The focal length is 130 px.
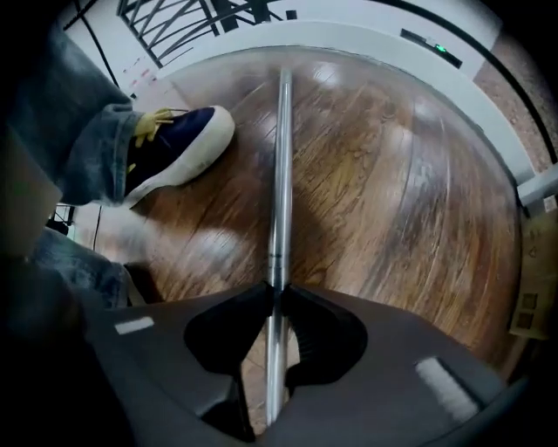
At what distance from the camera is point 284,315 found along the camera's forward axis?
0.339 feet

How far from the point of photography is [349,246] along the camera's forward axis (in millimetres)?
103

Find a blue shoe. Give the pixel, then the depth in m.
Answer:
[173,144], 0.119 m

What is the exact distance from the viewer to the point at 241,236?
12.0 cm

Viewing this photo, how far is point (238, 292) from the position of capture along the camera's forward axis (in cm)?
8.0

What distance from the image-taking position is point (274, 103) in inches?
6.16

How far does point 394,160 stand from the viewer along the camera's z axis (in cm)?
11.0

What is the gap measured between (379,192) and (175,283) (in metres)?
0.239

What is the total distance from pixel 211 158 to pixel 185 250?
11.2 centimetres

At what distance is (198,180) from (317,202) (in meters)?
0.144

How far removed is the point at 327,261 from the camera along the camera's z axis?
0.103 metres

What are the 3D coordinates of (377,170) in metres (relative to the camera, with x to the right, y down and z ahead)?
(0.100, -0.052, 0.112)

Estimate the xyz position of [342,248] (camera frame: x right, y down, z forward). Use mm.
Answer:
(53, 23, 103)

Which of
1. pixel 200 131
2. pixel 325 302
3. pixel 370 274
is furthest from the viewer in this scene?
pixel 200 131

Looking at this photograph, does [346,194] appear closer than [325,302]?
No

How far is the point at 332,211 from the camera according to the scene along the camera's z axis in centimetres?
11.2

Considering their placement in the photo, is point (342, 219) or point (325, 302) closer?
point (325, 302)

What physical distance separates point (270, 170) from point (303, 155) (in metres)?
0.039
